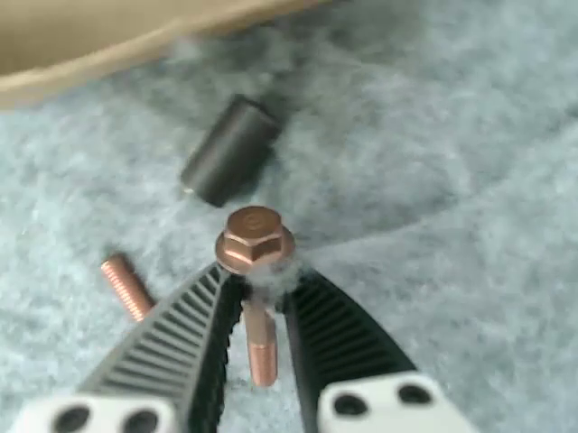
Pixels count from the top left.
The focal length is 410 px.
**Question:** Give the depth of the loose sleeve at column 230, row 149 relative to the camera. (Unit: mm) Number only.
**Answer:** 140

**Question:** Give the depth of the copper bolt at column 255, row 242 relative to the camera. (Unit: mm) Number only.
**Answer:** 105

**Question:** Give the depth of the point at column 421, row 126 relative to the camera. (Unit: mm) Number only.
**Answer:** 140

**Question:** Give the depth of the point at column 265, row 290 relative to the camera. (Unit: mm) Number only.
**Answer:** 110

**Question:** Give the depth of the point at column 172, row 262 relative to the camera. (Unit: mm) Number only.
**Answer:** 157

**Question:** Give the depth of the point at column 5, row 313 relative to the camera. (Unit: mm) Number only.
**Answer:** 169

